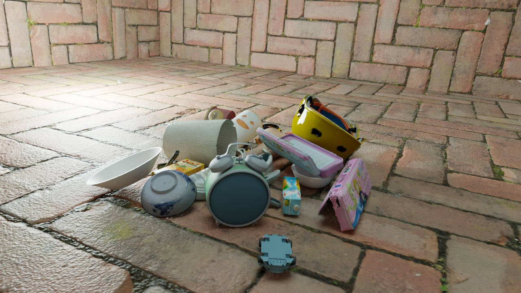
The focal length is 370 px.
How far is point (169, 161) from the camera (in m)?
0.893
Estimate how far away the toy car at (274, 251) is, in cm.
61.4
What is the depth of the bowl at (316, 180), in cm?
91.5
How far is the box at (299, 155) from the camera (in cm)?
92.1
